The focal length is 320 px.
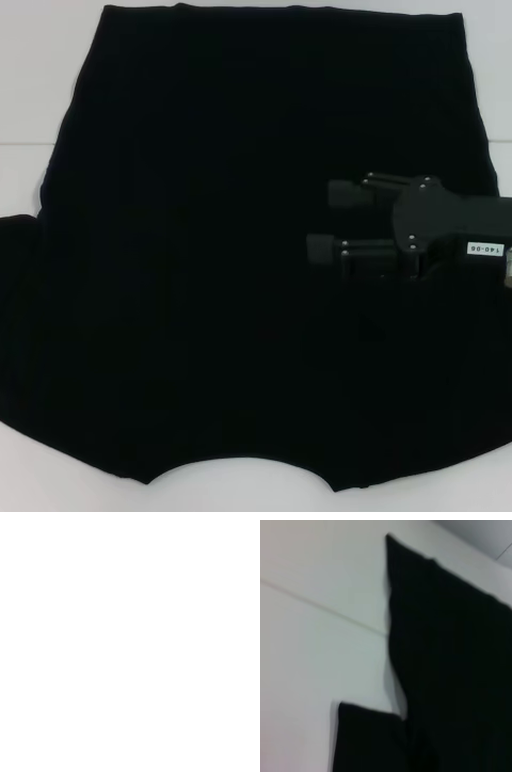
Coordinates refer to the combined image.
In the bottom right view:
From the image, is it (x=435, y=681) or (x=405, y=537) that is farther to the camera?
(x=405, y=537)

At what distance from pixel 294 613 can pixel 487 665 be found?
12.54 inches

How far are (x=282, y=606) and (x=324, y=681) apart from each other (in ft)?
0.319

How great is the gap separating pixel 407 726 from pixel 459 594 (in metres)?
0.376

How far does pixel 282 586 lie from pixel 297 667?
0.111 m

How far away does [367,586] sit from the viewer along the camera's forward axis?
1.527 feet

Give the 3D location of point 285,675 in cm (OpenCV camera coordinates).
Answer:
(-8.9, 2.6, 28.1)

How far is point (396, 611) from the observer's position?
1.499 feet

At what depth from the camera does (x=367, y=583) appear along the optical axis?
0.471 meters

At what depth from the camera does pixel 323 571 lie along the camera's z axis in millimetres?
424

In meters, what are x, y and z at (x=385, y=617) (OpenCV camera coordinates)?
(0.000, -0.039, 0.439)

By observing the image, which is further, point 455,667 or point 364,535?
point 364,535

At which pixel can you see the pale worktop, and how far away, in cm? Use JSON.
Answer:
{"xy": [282, 651], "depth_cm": 29.6}

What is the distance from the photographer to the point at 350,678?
32.5 cm

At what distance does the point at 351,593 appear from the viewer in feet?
1.404

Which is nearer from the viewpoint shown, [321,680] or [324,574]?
[321,680]

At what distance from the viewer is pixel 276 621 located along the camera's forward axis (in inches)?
12.45

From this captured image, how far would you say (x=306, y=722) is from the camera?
263 millimetres
